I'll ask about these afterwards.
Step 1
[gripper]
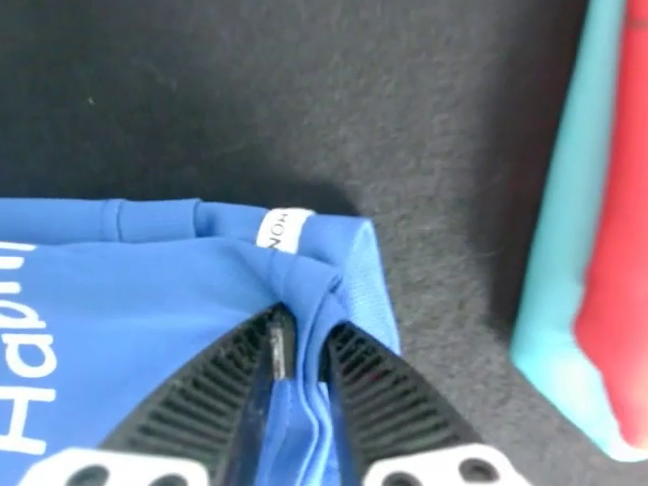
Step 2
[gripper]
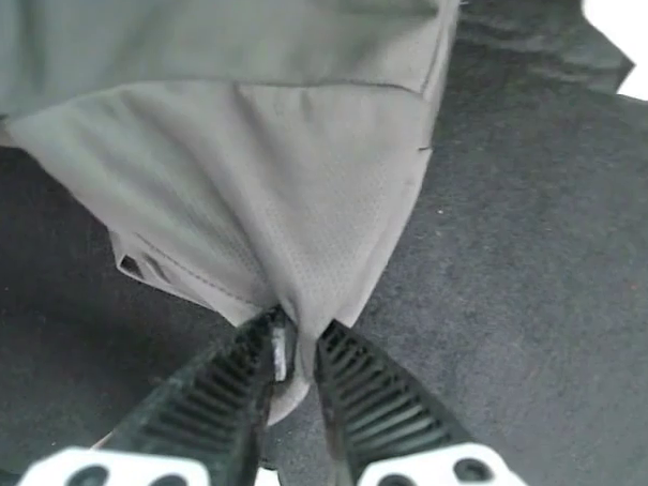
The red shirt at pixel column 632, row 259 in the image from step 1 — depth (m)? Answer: around 0.118 meters
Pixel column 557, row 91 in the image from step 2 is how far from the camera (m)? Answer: around 0.196 meters
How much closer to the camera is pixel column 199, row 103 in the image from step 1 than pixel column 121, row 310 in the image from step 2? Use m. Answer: 0.068 meters
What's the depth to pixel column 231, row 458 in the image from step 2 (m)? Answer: around 0.084 meters
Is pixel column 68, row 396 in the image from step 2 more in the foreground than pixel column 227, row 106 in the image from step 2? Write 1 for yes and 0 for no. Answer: 0
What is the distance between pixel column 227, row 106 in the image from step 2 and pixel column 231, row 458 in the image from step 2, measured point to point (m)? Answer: around 0.110 meters
